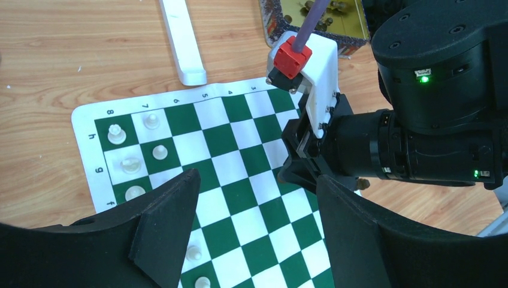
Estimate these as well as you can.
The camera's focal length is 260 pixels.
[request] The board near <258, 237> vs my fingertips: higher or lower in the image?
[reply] Lower
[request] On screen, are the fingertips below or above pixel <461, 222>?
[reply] Above
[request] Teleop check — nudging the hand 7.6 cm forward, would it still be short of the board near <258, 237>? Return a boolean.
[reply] False
